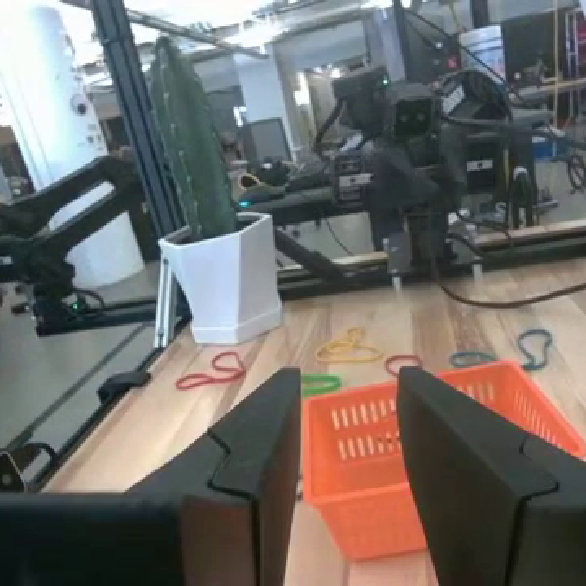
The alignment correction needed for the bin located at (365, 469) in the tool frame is 36mm to the right and 194mm down.
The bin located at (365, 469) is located 293mm from the end effector's fingertips.
